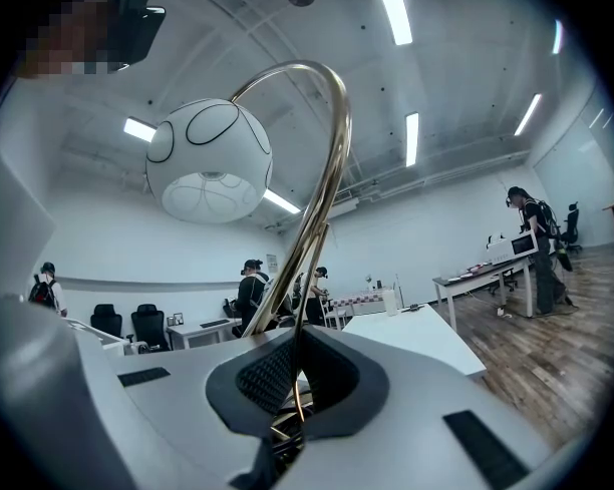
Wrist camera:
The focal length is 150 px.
point (x=443, y=208) observed depth - 9.7 ft
point-to-point distance point (x=327, y=120)–point (x=405, y=291) - 12.8 ft
estimated depth of point (x=168, y=250) - 6.9 ft
distant one of point (x=298, y=137), point (x=405, y=291) - point (x=405, y=291)
point (x=298, y=137) → point (x=420, y=249) length - 11.7 ft
